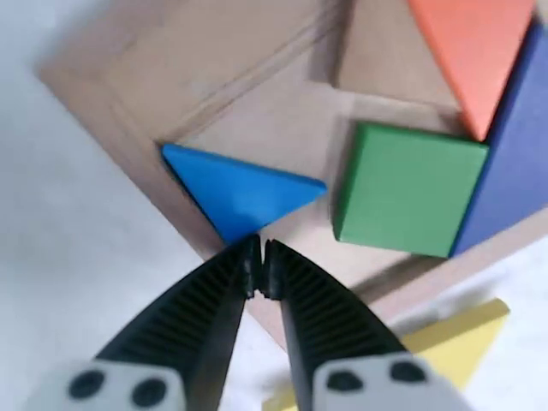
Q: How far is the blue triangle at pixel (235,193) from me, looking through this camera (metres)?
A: Roughly 0.124m.
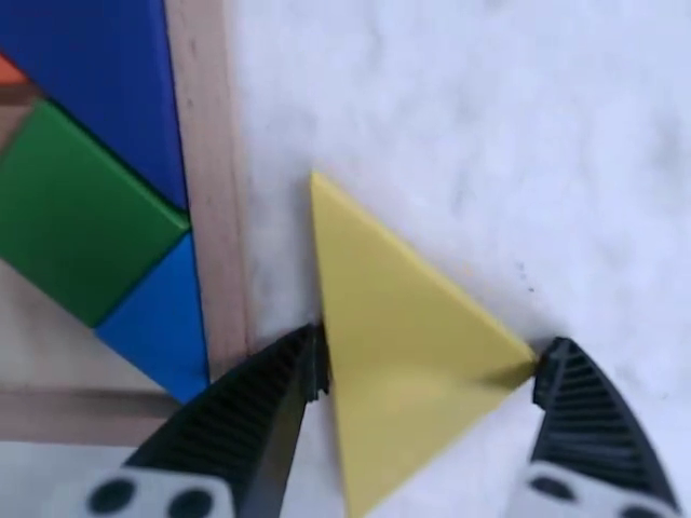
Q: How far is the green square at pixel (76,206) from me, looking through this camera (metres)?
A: Roughly 0.097m.
